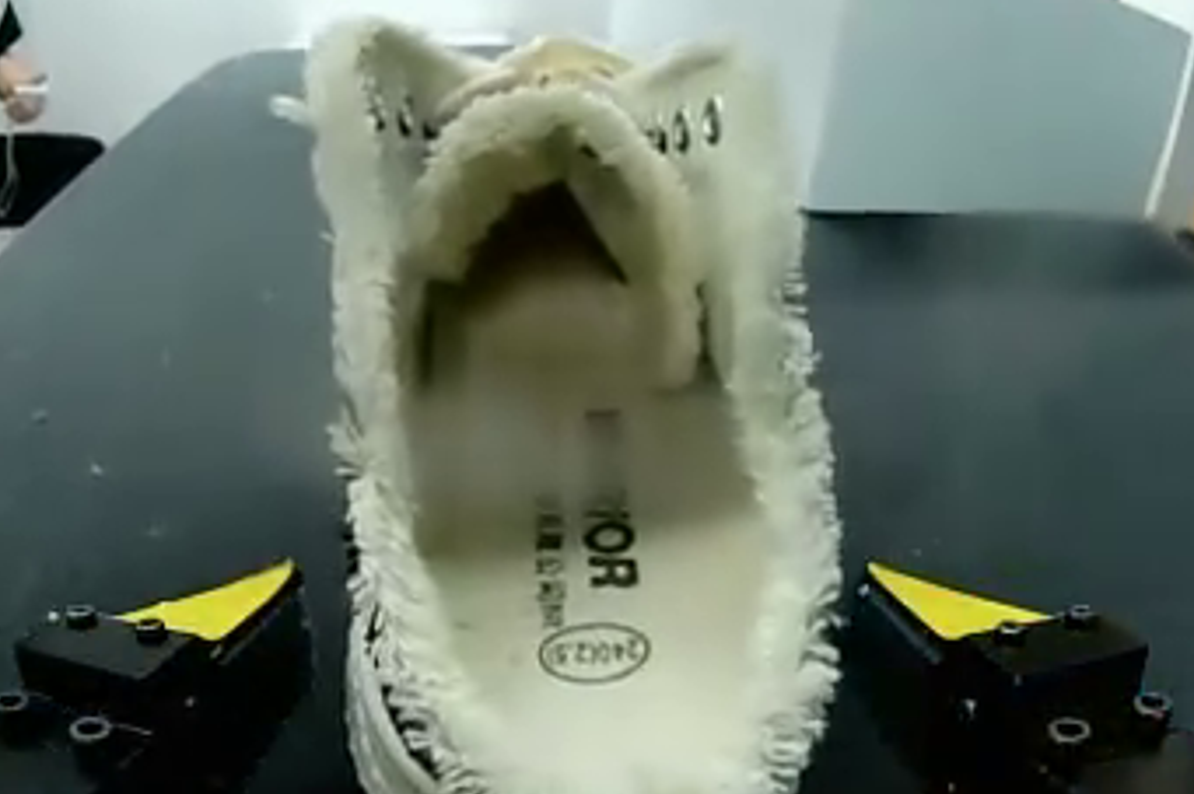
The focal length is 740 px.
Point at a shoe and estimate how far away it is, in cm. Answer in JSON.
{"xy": [579, 438], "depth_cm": 14.9}
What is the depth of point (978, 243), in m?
0.329
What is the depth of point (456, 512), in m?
0.131
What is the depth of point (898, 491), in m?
0.177
